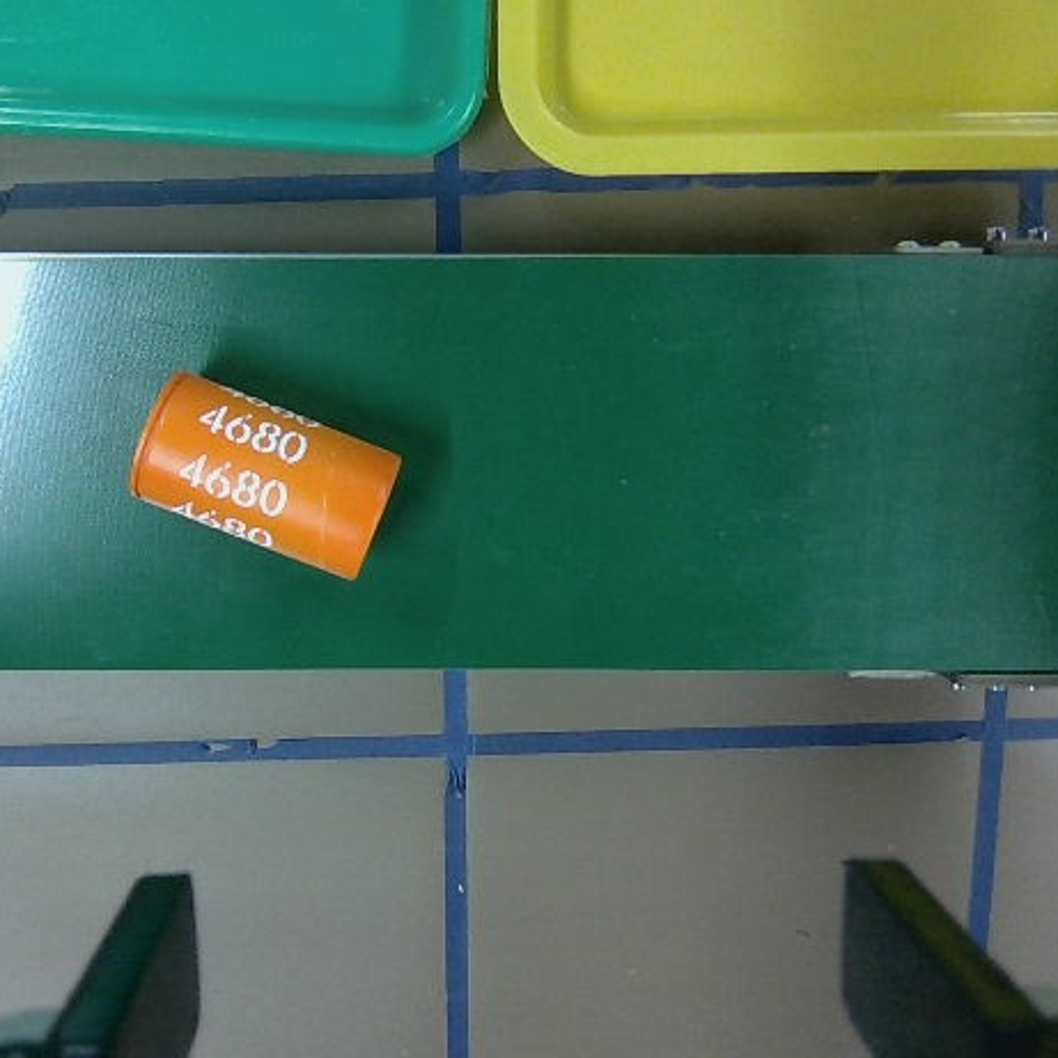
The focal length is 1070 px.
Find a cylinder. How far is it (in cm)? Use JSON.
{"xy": [228, 460], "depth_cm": 34.8}
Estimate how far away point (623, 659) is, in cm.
38.7
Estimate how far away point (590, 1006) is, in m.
0.49
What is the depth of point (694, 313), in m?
0.37
